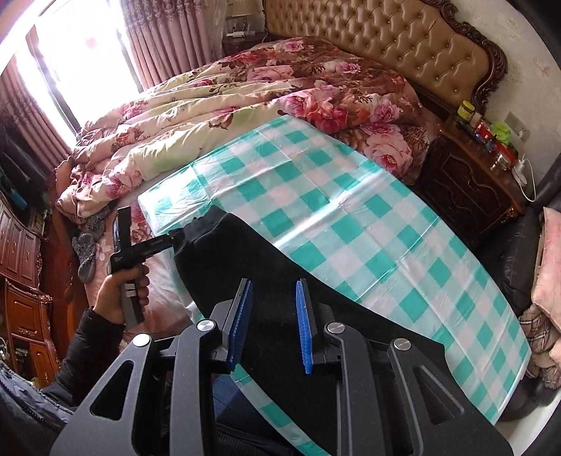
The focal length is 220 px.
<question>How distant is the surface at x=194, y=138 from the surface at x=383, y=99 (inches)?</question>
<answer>33.0 inches</answer>
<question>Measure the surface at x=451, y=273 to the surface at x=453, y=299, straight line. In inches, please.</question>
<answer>2.5 inches</answer>
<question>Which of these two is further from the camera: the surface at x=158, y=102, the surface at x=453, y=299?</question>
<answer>The surface at x=158, y=102</answer>
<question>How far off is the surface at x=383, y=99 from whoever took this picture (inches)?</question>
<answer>30.8 inches</answer>
